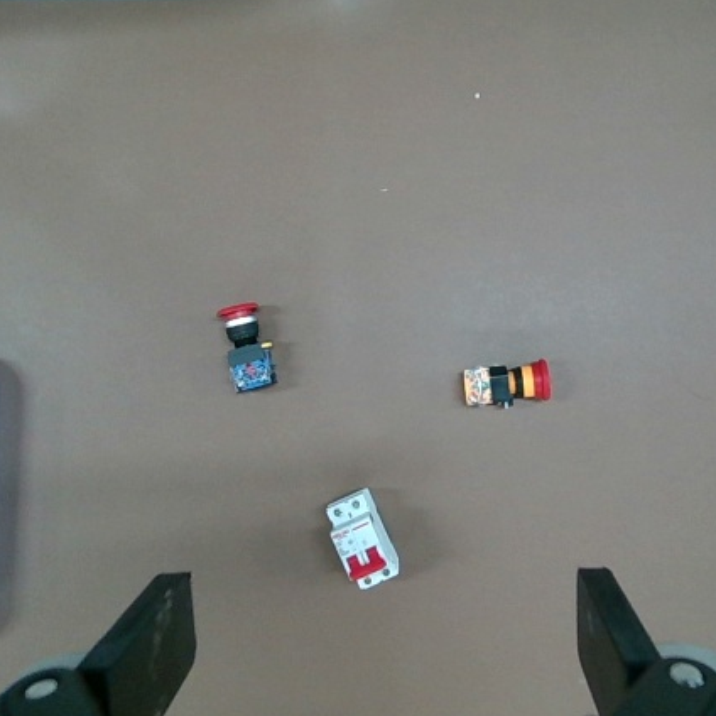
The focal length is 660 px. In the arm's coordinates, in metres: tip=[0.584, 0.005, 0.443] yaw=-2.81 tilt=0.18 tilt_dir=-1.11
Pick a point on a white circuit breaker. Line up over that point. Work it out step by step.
White circuit breaker: at (362, 542)
Where the gripper would land: (423, 437)
Error right in the picture: about -0.050 m
Error up in the picture: about -0.082 m
Picture right, in the arm's axes = (cos(yaw), sin(yaw)) = (cos(-2.81), sin(-2.81)) = (-0.946, -0.326)
Picture up, in the arm's axes = (-sin(yaw), cos(yaw)) = (0.326, -0.946)
Move = error right * picture right + error up * picture up = -0.050 * (-0.946, -0.326) + (-0.082) * (0.326, -0.946) = (0.021, 0.094) m
New position = tip + move = (0.584, 0.005) + (0.021, 0.094) = (0.605, 0.099) m
Distance to move = sqrt(0.021^2 + 0.094^2) = 0.096 m
Lined up before moving (within 0.02 m)? 0.096 >= 0.02, so no
